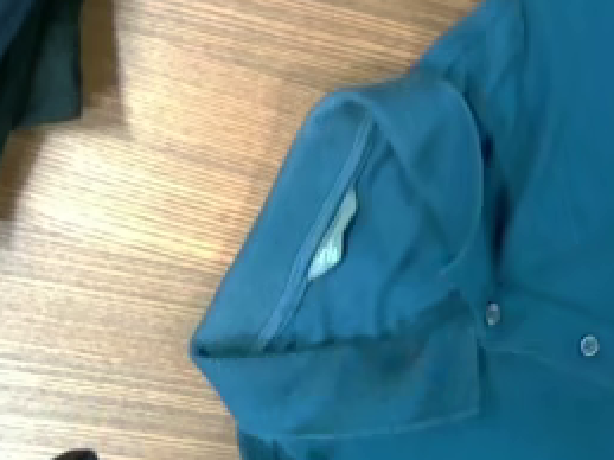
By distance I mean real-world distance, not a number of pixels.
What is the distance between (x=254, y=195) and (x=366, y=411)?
12.3 centimetres

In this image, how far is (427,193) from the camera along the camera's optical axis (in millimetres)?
387

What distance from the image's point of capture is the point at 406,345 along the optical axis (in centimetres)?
40.0

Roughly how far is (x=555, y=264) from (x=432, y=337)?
0.255 feet

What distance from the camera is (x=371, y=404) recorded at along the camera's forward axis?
0.401m

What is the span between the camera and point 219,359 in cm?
39.6

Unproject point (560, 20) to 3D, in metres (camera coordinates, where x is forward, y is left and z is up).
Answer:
(0.387, -0.132, 0.111)

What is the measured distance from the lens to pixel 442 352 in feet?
1.314

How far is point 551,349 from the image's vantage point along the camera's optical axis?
40.3cm

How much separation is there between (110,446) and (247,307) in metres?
0.096

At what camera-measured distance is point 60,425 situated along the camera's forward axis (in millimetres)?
410

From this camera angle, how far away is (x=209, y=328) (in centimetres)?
40.2

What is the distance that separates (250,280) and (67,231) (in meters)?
0.088

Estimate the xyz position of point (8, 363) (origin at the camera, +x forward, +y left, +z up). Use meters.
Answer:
(0.406, 0.137, -0.063)

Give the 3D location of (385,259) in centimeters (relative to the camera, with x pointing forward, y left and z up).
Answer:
(39.4, -4.0, -1.5)

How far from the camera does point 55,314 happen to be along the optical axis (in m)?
0.404

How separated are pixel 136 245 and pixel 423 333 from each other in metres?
0.147

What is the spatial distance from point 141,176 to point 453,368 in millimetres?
183
